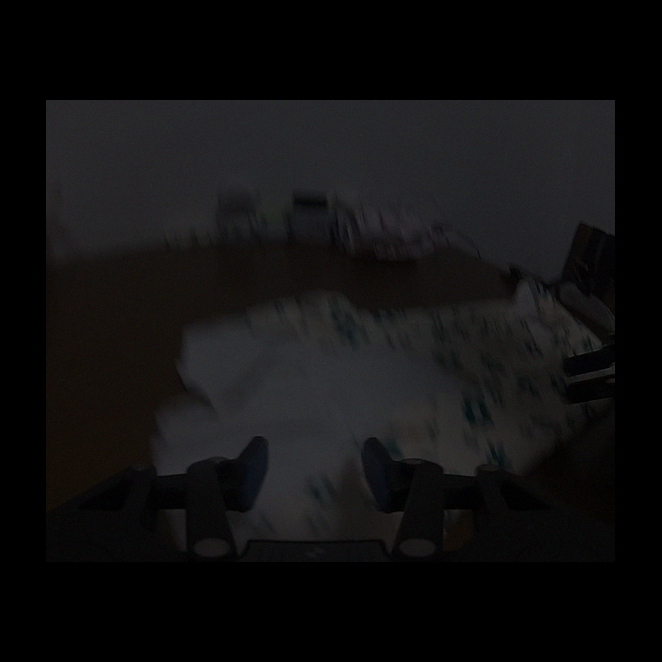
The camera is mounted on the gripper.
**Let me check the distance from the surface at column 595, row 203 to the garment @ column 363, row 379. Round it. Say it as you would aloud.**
One hundred forty centimetres.

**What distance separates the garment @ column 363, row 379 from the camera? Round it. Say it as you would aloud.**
Thirty centimetres.

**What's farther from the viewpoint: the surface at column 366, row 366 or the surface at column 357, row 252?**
The surface at column 357, row 252.

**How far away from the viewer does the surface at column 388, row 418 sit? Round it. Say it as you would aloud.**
Twenty-six centimetres.

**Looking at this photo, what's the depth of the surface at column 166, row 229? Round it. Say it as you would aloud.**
Sixty-eight centimetres.

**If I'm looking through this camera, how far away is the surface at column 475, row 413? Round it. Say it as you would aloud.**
Twenty-seven centimetres.

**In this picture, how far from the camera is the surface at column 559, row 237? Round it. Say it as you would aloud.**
One hundred nineteen centimetres.

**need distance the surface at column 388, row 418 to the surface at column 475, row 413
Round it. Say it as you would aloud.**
Eight centimetres.

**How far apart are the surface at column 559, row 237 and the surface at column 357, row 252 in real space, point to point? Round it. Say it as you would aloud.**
One hundred nine centimetres.

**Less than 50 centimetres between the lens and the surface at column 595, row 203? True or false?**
False.

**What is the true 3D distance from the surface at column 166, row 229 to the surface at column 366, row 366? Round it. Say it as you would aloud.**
Fifty-eight centimetres.

